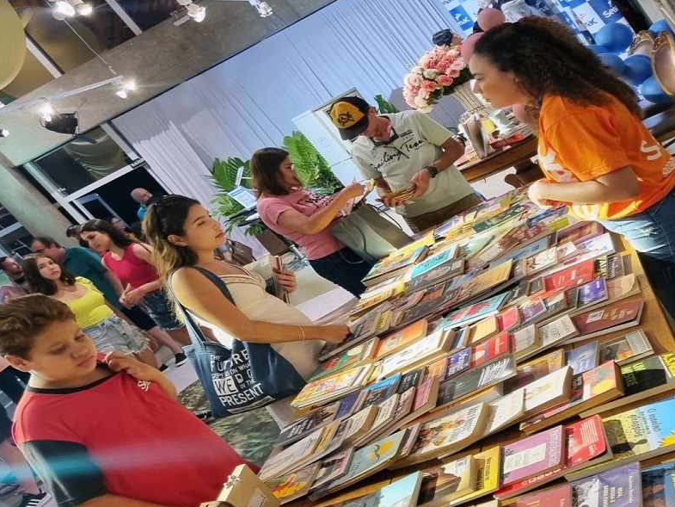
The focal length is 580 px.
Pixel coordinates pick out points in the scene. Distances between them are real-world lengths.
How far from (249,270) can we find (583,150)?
1.35 meters

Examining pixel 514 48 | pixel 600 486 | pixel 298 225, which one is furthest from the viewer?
pixel 298 225

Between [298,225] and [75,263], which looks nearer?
[298,225]

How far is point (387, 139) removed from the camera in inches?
115

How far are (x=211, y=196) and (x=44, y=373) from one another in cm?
891

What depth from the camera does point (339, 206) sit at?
2.71m

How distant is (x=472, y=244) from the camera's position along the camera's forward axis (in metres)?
2.31

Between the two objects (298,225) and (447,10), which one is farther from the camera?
(447,10)

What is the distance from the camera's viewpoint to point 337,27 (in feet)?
30.5

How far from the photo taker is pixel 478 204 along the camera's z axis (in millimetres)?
3016

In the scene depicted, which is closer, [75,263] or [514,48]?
[514,48]

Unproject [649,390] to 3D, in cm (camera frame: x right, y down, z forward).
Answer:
(56, 25, 105)

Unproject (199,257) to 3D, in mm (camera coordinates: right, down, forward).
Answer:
(-479, 15, 2031)

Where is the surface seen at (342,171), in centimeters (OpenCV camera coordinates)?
(8, -122, 871)

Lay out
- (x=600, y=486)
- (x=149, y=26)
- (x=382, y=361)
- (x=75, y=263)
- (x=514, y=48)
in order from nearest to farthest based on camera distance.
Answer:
(x=600, y=486) < (x=514, y=48) < (x=382, y=361) < (x=75, y=263) < (x=149, y=26)

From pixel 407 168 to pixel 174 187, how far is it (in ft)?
25.4

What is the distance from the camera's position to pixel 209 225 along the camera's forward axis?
6.75 ft

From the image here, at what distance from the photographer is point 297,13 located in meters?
8.99

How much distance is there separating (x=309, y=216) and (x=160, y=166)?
25.4ft

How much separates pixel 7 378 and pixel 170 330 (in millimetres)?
1489

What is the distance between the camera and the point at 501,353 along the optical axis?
55.8 inches

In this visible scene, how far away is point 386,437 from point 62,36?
30.5ft

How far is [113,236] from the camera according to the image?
4.78 metres
